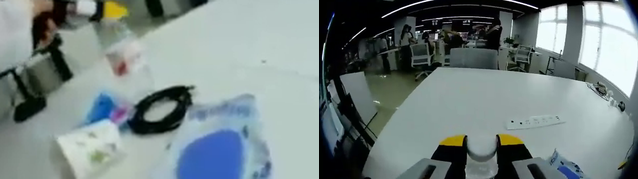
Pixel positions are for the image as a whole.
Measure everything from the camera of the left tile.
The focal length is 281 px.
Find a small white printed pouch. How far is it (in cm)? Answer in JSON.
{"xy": [92, 149], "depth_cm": 36.1}
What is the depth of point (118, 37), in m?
0.453
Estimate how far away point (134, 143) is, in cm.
41.8
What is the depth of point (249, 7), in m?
0.797
